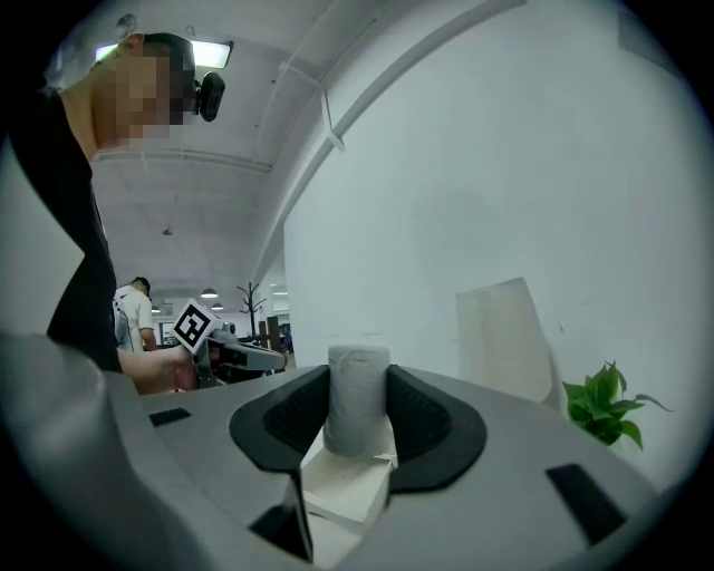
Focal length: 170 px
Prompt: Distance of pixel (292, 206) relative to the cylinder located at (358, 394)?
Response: 64.0 inches

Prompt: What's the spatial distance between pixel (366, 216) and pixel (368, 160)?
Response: 10.7 inches

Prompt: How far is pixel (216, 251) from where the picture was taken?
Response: 169.0 inches

